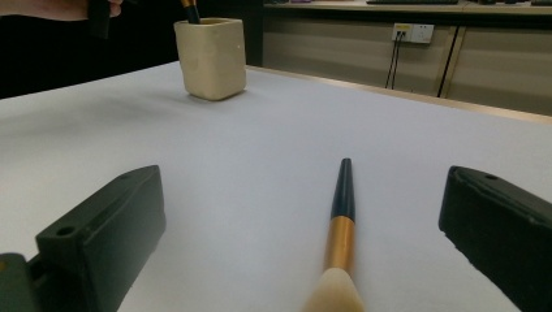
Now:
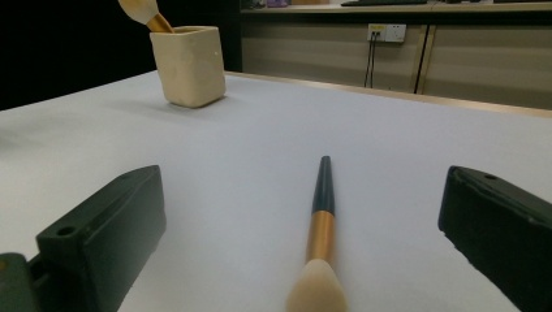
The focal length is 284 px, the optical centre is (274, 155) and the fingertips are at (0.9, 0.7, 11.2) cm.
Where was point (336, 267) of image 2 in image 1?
[354, 274]
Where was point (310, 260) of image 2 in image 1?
[328, 268]
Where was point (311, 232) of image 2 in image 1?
[330, 238]
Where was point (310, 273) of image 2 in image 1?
[329, 283]
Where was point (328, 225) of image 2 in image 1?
[348, 232]
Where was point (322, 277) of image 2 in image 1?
[341, 288]
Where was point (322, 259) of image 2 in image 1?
[341, 268]
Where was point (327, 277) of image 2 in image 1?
[346, 288]
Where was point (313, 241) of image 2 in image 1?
[331, 247]
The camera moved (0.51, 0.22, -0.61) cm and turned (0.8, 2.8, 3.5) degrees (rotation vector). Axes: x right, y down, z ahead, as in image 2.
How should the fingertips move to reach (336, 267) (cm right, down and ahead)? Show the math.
Match in image 1: (354, 274)
Lens distortion: small
Corrected for the turn = (354, 274) rotated by (-0.8, -2.8, -3.5) degrees = (347, 272)
Shift in x = 347 − 336 = 11 px
Pixels from centre = 347 − 274 = 73 px
Depth = (focal length × move right − pixels from centre × move ahead) / shift = (284 × 0.51 − 73 × (-0.61)) / 11 = (144.84 − (-44.53)) / 11 = 189.37 / 11 = 17.2 cm
Right of the camera = (x − centre x) × depth / focal length = (336 − 274) × 17.2 / 284 = 3.8 cm
Down from the camera = (y − centre y) × depth / focal length = (267 − 155) × 17.2 / 284 = 6.8 cm
Offset = (right, down, depth) − fingertips = (3.8, 6.8, 17.2) − (0.9, 0.7, 11.2) = (2.9, 6.1, 6.0) cm
Would the fingertips close on that exact spot? no
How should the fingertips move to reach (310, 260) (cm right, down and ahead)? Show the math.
Match in image 1: (328, 268)
Lens distortion: small
Corrected for the turn = (328, 268) rotated by (-0.8, -2.8, -3.5) degrees = (321, 269)
Shift in x = 321 − 310 = 11 px
Pixels from centre = 321 − 274 = 47 px
Depth = (focal length × move right − pixels from centre × move ahead) / shift = (284 × 0.51 − 47 × (-0.61)) / 11 = (144.84 − (-28.67)) / 11 = 173.51 / 11 = 15.8 cm
Right of the camera = (x − centre x) × depth / focal length = (310 − 274) × 15.8 / 284 = 2.0 cm
Down from the camera = (y − centre y) × depth / focal length = (260 − 155) × 15.8 / 284 = 5.8 cm
Offset = (right, down, depth) − fingertips = (2.0, 5.8, 15.8) − (0.9, 0.7, 11.2) = (1.1, 5.1, 4.6) cm
Would the fingertips close on that exact spot? no
